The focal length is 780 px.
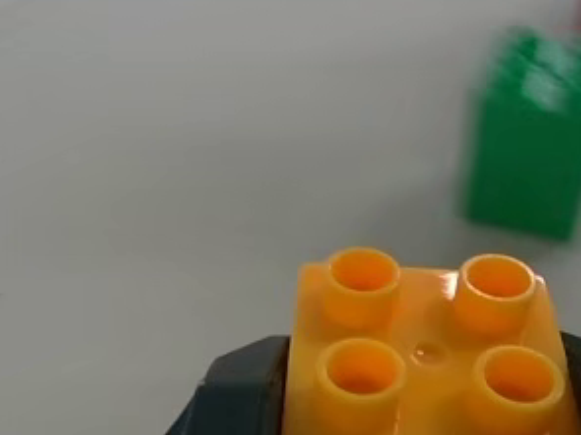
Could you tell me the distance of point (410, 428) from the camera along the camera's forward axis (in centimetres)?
7.7

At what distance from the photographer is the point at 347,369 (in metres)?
0.080

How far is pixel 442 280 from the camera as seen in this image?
9.7 centimetres

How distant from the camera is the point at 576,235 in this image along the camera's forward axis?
18.9 centimetres

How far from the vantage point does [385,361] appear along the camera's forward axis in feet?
0.260

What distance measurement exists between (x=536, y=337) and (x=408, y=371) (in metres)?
0.016

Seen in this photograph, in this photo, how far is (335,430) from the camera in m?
0.076

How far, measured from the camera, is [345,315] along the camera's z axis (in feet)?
0.294

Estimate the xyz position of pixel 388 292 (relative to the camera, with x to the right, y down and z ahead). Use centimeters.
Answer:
(1.1, 0.9, 8.8)

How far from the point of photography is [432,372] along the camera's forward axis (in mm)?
84

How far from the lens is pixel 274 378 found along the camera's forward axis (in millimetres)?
82

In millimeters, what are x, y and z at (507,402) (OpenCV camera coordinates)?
(21, 18, 72)

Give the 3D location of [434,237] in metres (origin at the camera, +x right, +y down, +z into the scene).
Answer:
(0.036, 0.005, 0.194)
